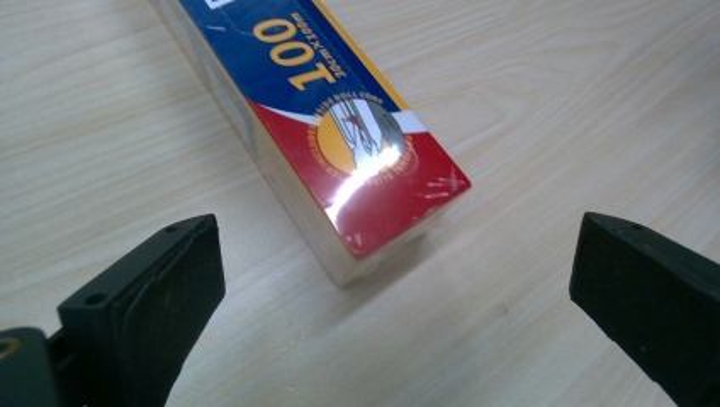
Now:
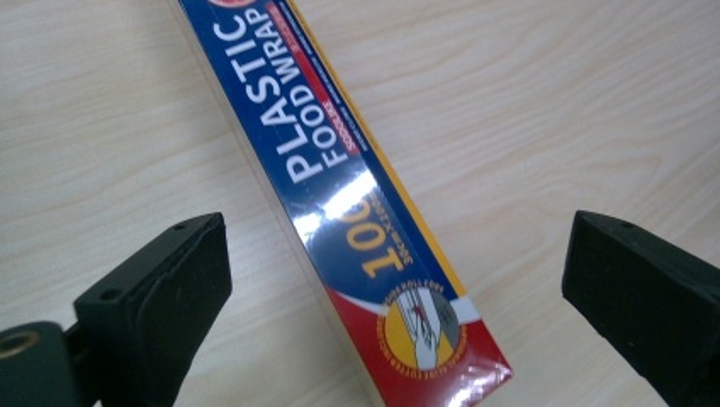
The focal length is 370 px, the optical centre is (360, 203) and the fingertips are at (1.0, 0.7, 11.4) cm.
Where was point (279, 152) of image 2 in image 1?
out of view
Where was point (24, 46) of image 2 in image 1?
out of view
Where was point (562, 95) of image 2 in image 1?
out of view
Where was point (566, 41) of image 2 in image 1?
out of view
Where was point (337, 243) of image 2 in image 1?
[259, 60]
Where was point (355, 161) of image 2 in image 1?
out of view
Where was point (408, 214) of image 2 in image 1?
[339, 36]
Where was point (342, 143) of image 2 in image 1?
out of view
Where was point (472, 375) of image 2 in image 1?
[424, 185]
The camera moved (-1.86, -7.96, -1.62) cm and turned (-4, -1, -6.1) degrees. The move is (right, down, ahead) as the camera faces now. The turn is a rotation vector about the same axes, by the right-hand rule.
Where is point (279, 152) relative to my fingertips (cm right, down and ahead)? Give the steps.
Match in image 1: out of view, so can't triangulate
Depth by eye ≈ 15.2 cm
Right of the camera = (x − centre x) × depth / focal length = (279 − 360) × 15.2 / 370 = -3.3 cm
Down from the camera = (y − centre y) × depth / focal length = (152 − 203) × 15.2 / 370 = -2.1 cm
Offset = (right, down, depth) − fingertips = (-3.3, -2.1, 15.2) − (1.0, 0.7, 11.4) = (-4.3, -2.8, 3.8) cm
Would closing now pinch that exact spot? no
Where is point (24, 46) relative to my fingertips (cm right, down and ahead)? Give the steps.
Match in image 1: out of view, so can't triangulate
Depth by eye ≈ 19.5 cm
Right of the camera ≈ -17.8 cm
Down from the camera ≈ -8.4 cm
Offset = (right, down, depth) − fingertips = (-17.8, -8.4, 19.5) − (1.0, 0.7, 11.4) = (-18.8, -9.1, 8.1) cm
Would closing now pinch that exact spot? no
